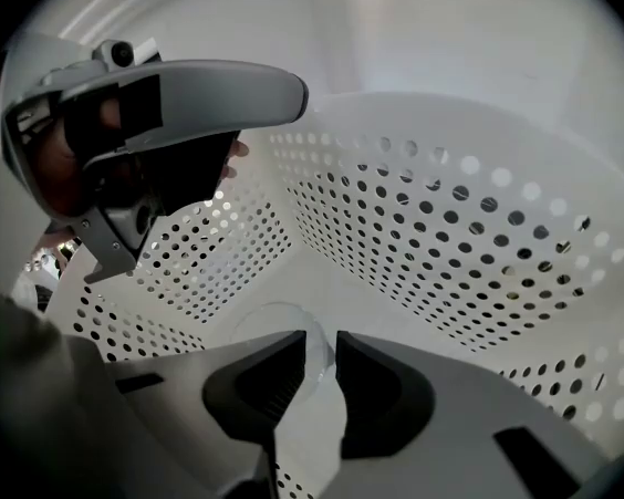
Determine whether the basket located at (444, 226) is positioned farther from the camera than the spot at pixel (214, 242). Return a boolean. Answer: false
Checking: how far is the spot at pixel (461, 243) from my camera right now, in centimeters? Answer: The camera is 8 cm from the spot at pixel (461, 243).
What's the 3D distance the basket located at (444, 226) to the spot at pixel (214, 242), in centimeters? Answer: Straight line: 24 cm.
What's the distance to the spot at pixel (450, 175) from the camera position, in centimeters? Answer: It's roughly 6 cm from the lens.
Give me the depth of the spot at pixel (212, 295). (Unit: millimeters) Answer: Close to 234 mm.
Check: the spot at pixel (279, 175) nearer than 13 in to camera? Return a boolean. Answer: true
